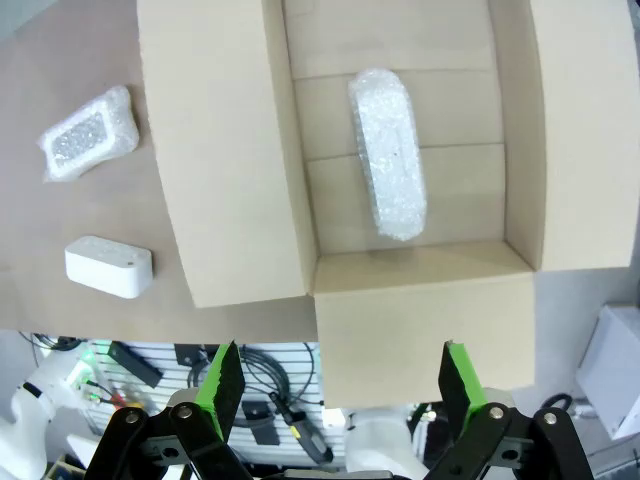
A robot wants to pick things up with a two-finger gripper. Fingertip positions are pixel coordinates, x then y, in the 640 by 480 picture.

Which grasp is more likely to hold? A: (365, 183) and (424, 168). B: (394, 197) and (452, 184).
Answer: A

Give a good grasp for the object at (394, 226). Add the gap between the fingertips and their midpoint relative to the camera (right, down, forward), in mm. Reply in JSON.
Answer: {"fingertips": [[357, 158], [424, 147]], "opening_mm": 73, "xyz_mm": [75, -102, 370]}

